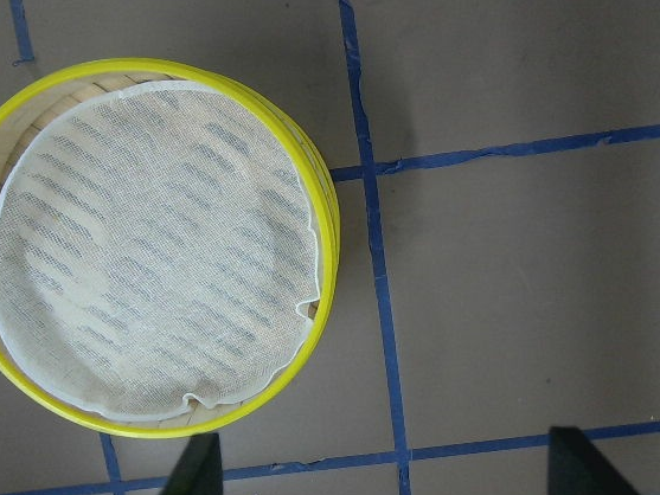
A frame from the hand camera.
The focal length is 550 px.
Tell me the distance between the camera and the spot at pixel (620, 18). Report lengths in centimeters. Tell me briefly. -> Estimated at 39.2cm.
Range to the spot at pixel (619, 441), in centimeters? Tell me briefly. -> About 44.8cm.
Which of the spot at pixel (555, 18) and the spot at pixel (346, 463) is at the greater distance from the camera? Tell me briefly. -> The spot at pixel (346, 463) is deeper.
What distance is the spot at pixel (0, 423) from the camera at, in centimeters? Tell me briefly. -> It's about 46.9cm away.
